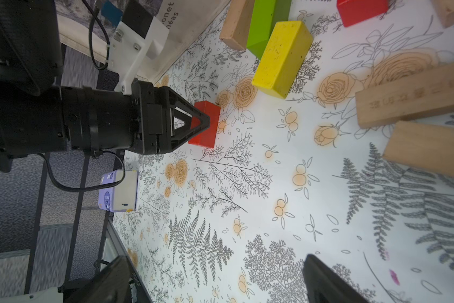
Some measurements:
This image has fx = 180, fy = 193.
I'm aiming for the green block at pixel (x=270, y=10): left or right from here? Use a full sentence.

Relative to the end effector, the green block at pixel (x=270, y=10) falls on the right.

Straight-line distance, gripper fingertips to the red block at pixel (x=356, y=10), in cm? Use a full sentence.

Right now, the red block at pixel (x=356, y=10) is 20.6 centimeters from the gripper tips.

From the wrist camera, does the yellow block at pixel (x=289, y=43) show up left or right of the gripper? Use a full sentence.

To bring the tool in line with the yellow block at pixel (x=289, y=43), nudge it right.

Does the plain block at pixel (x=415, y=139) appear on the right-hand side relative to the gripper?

yes

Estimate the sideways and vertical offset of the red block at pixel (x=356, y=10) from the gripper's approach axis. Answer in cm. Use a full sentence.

The sideways and vertical offset from the gripper's axis to the red block at pixel (x=356, y=10) is 11.3 centimeters right and 12.5 centimeters up.

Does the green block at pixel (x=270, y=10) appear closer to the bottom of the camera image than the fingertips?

No.

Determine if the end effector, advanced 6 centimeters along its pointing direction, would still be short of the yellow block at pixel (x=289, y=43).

yes

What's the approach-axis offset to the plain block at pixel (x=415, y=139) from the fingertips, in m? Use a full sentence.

Along the gripper's pointing direction, the plain block at pixel (x=415, y=139) lies ahead of the fingertips by 0.046 meters.

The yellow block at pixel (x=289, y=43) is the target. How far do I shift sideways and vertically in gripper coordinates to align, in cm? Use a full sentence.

Aligning the claw with the yellow block at pixel (x=289, y=43) in the gripper's own frame takes 7.0 centimeters right and 10.6 centimeters up.

